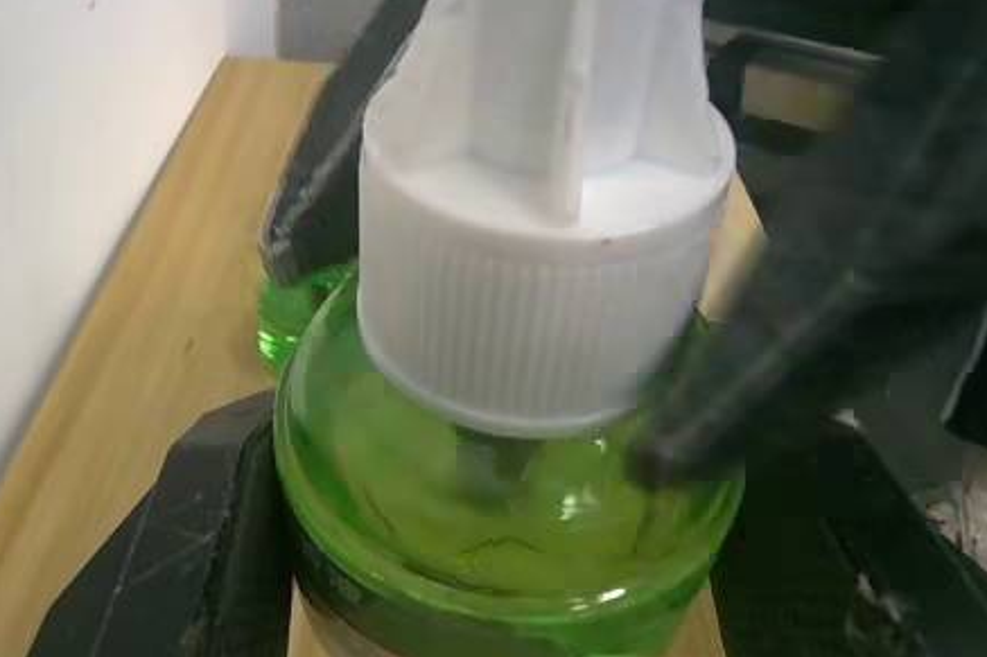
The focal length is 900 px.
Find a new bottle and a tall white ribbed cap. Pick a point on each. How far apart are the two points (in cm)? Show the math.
New bottle: pixel (493, 579), depth ~ 6.5 cm
Tall white ribbed cap: pixel (547, 161), depth ~ 5.5 cm
Offset in the image plane ~ 2.9 cm
Depth offset = 6.5 - 5.5 = 1.0 cm
Straight-line distance = sqrt(offset in the image plane**2 + depth offset**2) = sqrt(2.9**2 + 1.0**2) = 3.1 cm
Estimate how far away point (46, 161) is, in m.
0.298
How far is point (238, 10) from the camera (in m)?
0.539
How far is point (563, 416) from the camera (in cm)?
6.2
